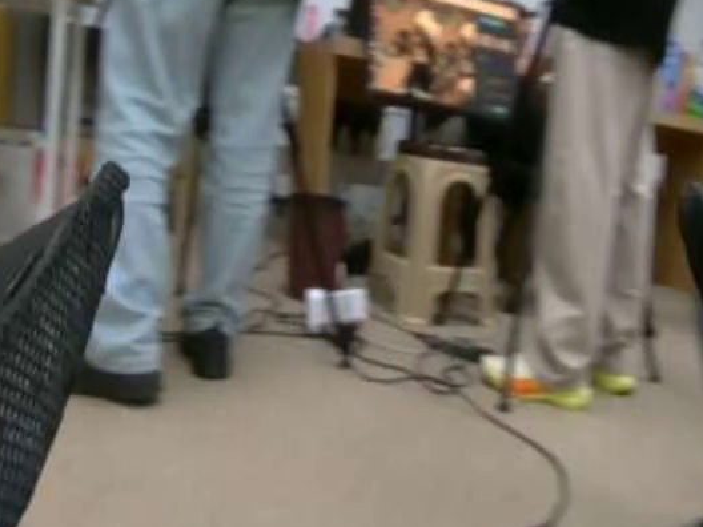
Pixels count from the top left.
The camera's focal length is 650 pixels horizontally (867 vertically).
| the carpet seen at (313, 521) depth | 96.5 cm |
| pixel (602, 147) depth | 146.3 cm |
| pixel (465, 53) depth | 213.7 cm |
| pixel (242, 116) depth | 135.3 cm |
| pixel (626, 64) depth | 145.4 cm |
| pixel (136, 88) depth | 122.6 cm |
